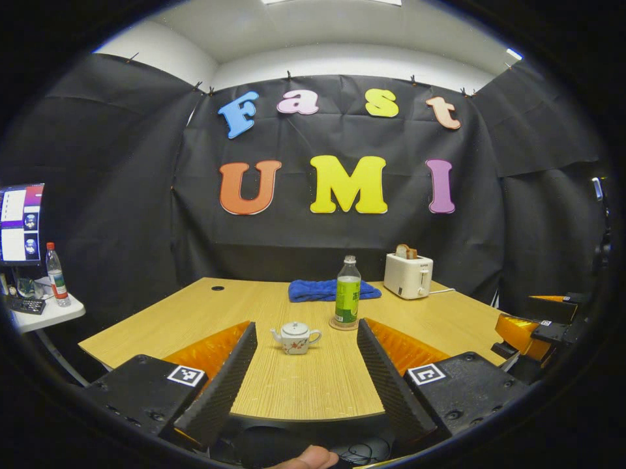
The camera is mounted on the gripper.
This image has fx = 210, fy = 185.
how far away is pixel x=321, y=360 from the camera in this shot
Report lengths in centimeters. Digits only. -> 33.6
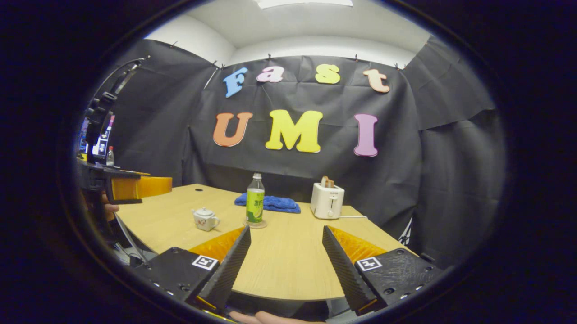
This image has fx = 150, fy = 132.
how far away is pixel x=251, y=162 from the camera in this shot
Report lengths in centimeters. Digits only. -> 96.0
